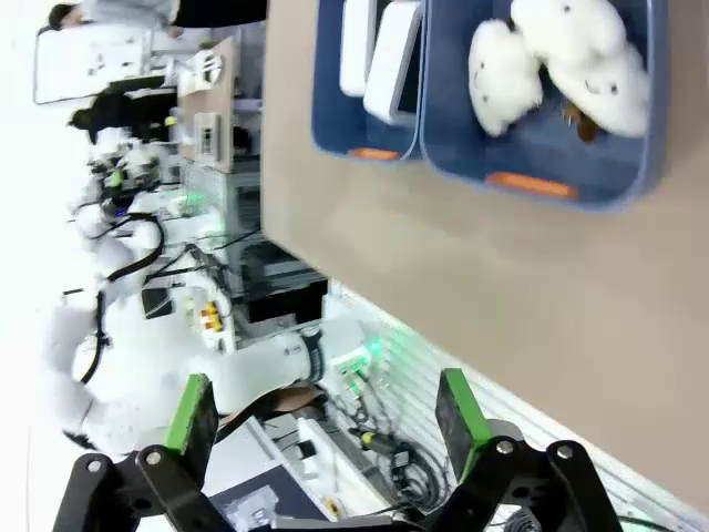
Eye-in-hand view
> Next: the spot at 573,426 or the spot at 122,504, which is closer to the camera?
spot at 122,504
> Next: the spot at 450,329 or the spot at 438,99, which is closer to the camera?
spot at 438,99
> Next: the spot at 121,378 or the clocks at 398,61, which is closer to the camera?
clocks at 398,61
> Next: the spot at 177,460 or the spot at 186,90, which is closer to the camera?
spot at 177,460
